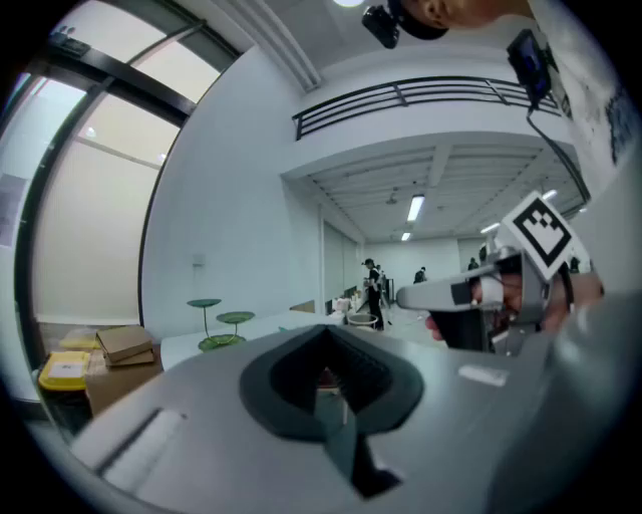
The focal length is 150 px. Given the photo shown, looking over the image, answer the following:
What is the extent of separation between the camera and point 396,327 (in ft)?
10.187

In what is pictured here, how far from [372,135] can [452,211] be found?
332.2cm

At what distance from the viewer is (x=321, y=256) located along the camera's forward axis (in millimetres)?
2628

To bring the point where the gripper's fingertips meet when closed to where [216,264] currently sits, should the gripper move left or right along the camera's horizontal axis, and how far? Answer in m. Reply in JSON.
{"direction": "left", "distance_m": 0.816}

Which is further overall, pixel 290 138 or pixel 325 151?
pixel 290 138

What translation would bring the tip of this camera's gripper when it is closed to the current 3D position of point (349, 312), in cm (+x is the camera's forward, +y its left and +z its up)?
(359.1, -71.5, -158.3)

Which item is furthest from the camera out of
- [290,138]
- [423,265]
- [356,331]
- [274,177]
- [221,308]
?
[423,265]

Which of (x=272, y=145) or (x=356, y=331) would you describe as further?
(x=272, y=145)

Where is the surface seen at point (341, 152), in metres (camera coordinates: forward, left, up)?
(1.408, -0.207, 1.017)

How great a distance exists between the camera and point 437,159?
4.671 feet

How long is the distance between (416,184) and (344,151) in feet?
5.346

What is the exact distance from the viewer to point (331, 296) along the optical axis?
11.171 feet

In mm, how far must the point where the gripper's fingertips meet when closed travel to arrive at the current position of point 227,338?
902

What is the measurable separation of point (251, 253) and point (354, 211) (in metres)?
2.828

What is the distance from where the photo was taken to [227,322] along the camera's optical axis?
624 millimetres

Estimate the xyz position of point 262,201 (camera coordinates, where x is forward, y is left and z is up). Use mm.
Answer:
(1497, 627, 512)

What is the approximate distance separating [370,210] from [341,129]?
225.5 centimetres

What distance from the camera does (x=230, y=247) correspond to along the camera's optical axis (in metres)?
1.140

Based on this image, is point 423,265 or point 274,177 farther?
point 423,265

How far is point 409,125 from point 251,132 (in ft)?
5.408

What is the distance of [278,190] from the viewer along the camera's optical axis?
173.8 cm

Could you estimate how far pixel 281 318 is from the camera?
4.066ft

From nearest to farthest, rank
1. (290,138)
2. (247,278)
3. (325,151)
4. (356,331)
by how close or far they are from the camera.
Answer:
1. (356,331)
2. (247,278)
3. (325,151)
4. (290,138)

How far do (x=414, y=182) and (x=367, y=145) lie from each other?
4.645ft

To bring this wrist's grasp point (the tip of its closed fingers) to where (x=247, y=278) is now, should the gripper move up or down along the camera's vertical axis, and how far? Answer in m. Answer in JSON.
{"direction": "down", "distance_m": 0.208}

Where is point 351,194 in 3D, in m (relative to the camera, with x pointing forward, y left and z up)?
(2.762, -0.573, 1.060)

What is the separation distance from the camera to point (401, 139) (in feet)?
3.798
